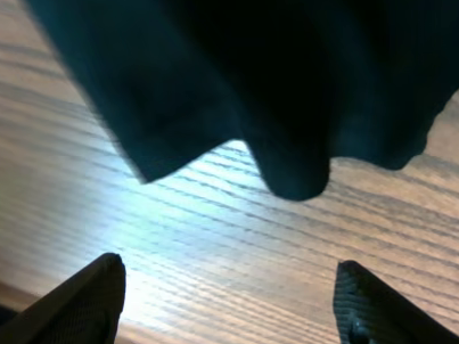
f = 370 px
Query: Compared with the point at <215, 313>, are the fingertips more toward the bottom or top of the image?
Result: top
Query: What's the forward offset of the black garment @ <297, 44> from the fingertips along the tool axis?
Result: ~34 millimetres
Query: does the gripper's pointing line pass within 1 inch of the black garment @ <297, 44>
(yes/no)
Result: no
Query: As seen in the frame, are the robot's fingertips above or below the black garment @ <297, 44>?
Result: below
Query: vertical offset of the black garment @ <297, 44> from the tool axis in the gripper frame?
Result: up: 51 millimetres
